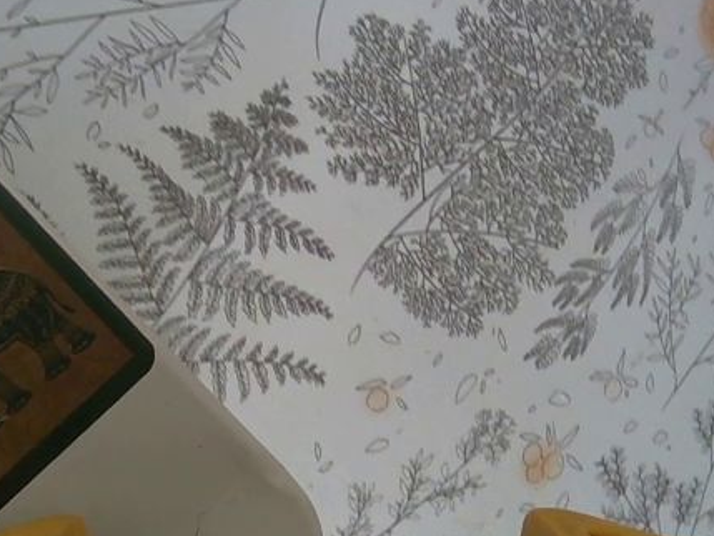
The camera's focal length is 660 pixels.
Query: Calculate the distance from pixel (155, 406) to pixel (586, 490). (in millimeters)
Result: Close to 190 mm.
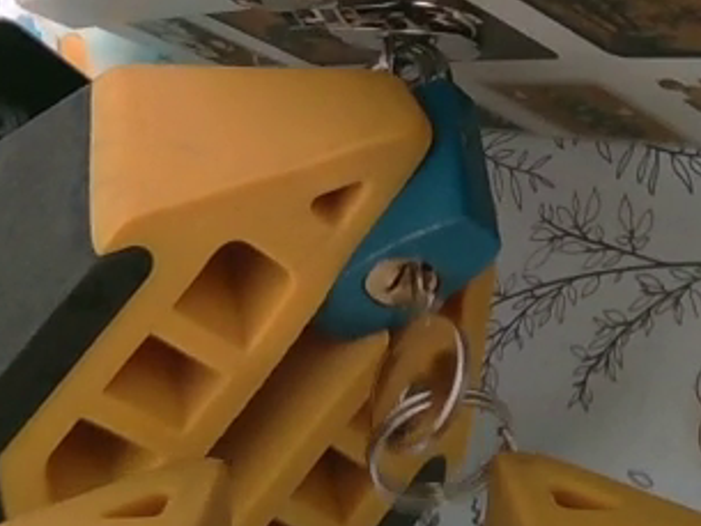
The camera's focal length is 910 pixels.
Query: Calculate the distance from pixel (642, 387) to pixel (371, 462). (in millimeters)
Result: Close to 53 mm.
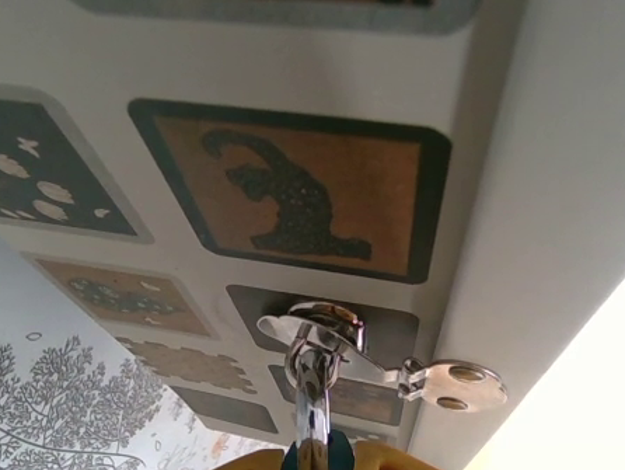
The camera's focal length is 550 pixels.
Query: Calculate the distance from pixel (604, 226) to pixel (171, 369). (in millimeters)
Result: Close to 102 mm.
